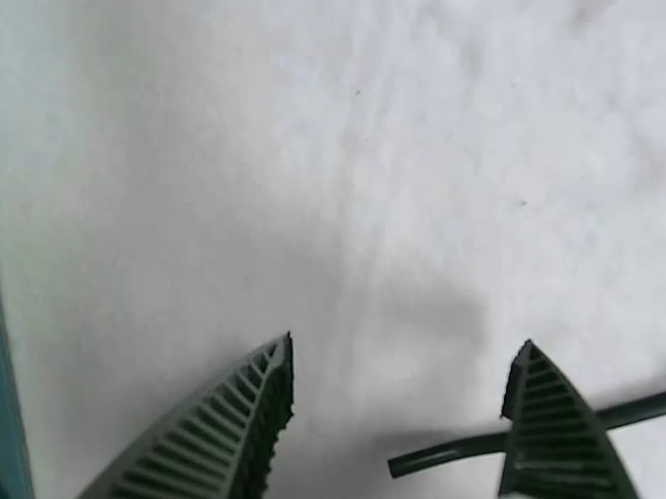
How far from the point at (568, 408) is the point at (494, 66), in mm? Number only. 81
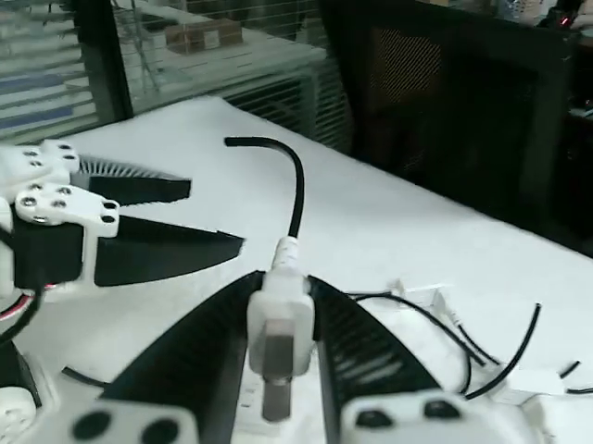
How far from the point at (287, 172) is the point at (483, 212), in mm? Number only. 269
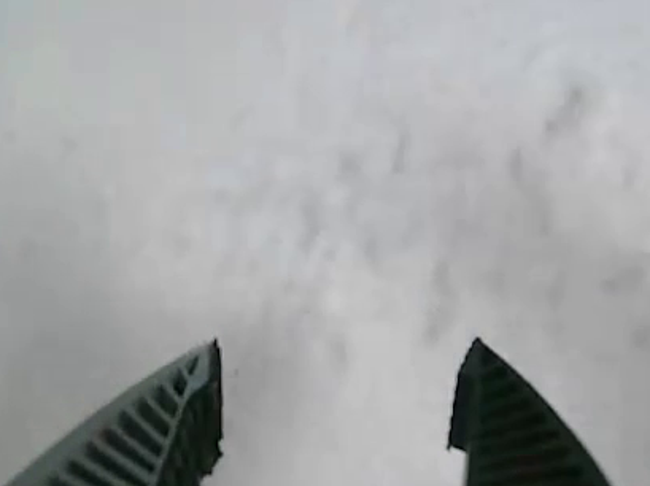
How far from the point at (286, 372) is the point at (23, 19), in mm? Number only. 180
